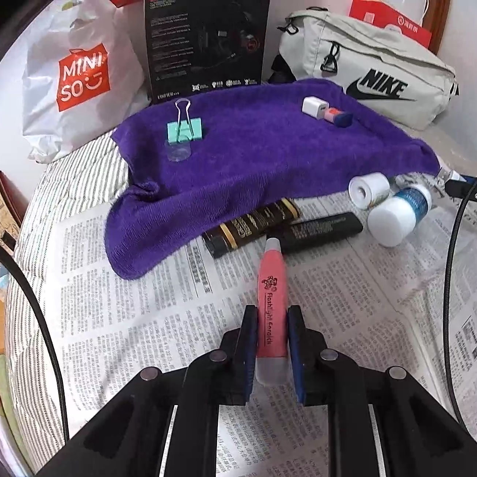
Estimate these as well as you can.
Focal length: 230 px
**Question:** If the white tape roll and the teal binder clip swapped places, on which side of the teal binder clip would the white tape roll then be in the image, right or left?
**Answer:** Left.

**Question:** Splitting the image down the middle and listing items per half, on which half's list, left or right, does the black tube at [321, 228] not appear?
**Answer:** Left.

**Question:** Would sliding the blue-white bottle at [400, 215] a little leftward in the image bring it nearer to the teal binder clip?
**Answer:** Yes.

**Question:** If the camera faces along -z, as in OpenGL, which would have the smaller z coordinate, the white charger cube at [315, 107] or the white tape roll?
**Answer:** The white charger cube.

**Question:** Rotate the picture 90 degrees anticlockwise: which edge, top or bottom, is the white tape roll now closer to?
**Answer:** Top.

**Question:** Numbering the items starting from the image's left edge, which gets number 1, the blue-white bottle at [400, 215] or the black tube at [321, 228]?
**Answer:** The black tube.

